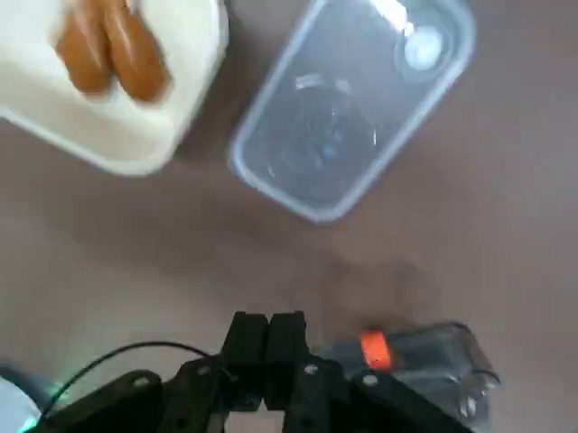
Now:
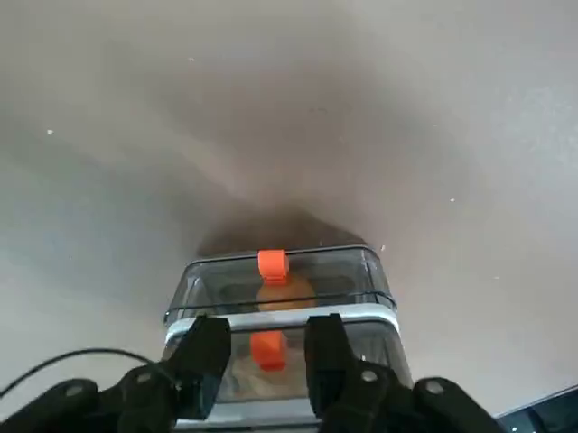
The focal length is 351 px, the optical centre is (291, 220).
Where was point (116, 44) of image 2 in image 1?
[303, 248]
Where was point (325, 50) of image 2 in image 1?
[406, 243]
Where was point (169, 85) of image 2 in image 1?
[326, 262]
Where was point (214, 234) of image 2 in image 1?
[342, 329]
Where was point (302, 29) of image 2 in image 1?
[394, 236]
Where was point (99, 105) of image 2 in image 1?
[289, 273]
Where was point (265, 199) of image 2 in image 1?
[372, 310]
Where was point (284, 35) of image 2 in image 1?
[385, 239]
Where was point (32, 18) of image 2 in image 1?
[266, 242]
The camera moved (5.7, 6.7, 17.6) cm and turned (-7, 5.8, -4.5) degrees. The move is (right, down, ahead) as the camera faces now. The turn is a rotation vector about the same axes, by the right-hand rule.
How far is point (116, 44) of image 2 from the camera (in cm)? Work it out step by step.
In image 1: (303, 248)
Lens distortion: small
Corrected for the turn = (303, 248) rotated by (7, -5.8, 4.5) degrees = (267, 205)
Disparity in y = 205 - 44 = 161 px
Pixels from centre = 205 - 220 = -15 px
Depth = (focal length * move down - pixels from centre * move ahead) / disparity = (351 * 6.7 - (-15) * 17.6) / 161 = (2351.7 - (-264)) / 161 = 2615.7 / 161 = 16.2 cm
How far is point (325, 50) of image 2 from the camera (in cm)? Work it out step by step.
In image 1: (406, 243)
Lens distortion: small
Corrected for the turn = (406, 243) rotated by (7, -5.8, 4.5) degrees = (367, 207)
Disparity in y = 207 - 50 = 157 px
Pixels from centre = 207 - 220 = -13 px
Depth = (focal length * move down - pixels from centre * move ahead) / disparity = (351 * 6.7 - (-13) * 17.6) / 157 = (2351.7 - (-228.8)) / 157 = 2580.5 / 157 = 16.4 cm
